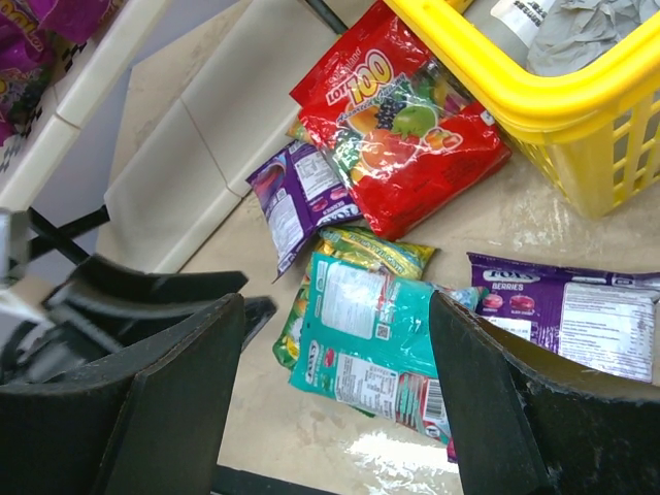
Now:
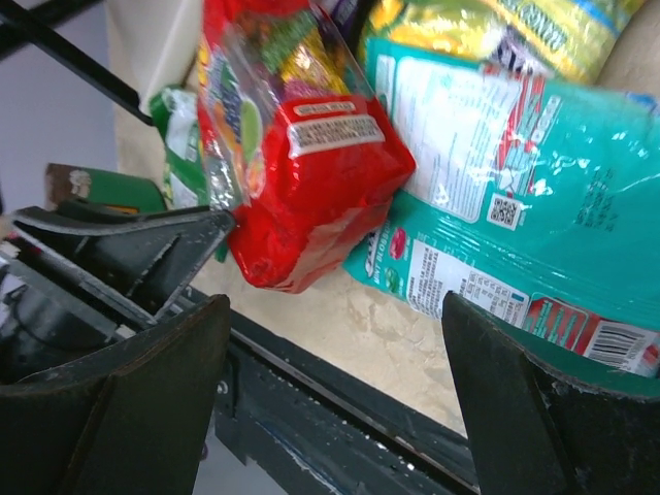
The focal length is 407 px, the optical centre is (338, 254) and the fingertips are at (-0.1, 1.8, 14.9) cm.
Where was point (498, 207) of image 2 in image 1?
[380, 330]
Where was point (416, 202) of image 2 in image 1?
[338, 333]
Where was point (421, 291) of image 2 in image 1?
[343, 384]
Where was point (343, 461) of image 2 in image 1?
out of view
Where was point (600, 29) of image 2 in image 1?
[415, 266]
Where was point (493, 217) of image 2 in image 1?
[378, 335]
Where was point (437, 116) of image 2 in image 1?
[349, 289]
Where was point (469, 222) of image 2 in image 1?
[367, 339]
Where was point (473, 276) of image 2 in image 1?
[371, 368]
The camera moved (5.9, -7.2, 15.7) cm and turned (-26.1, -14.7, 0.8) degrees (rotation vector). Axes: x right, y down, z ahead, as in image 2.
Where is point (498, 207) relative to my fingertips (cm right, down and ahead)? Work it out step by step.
In image 1: (380, 330)
Lens distortion: small
Without the rotation = (380, 330) rotated by (26.1, 14.7, -0.8) degrees = (495, 137)
Parallax in y = 137 - 207 = -70 px
Pixels from centre = 137 - 254 = -117 px
Depth = (focal length * move down - pixels from centre * move ahead) / parallax = (407 * (-7.2) - (-117) * 15.7) / (-70) = (-2930.4 - (-1836.9)) / (-70) = -1093.5 / (-70) = 15.6 cm
Right of the camera = (x - centre x) * depth / focal length = (498 - 338) * 15.6 / 407 = 6.1 cm
Down from the camera = (y - centre y) * depth / focal length = (207 - 254) * 15.6 / 407 = -1.8 cm
Offset = (right, down, depth) - fingertips = (6.1, -1.8, 15.6) - (-0.1, 1.8, 14.9) = (6.2, -3.6, 0.7) cm
Between the fingers? no
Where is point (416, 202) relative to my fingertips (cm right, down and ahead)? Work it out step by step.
In image 1: (338, 333)
Lens distortion: small
Without the rotation = (338, 333) rotated by (26.1, 14.7, -0.8) degrees = (447, 142)
Parallax in y = 142 - 202 = -60 px
Pixels from centre = 142 - 254 = -112 px
Depth = (focal length * move down - pixels from centre * move ahead) / parallax = (407 * (-7.2) - (-112) * 15.7) / (-60) = (-2930.4 - (-1758.4)) / (-60) = -1172 / (-60) = 19.5 cm
Right of the camera = (x - centre x) * depth / focal length = (416 - 338) * 19.5 / 407 = 3.7 cm
Down from the camera = (y - centre y) * depth / focal length = (202 - 254) * 19.5 / 407 = -2.5 cm
Offset = (right, down, depth) - fingertips = (3.7, -2.5, 19.5) - (-0.1, 1.8, 14.9) = (3.8, -4.3, 4.6) cm
Between the fingers? no
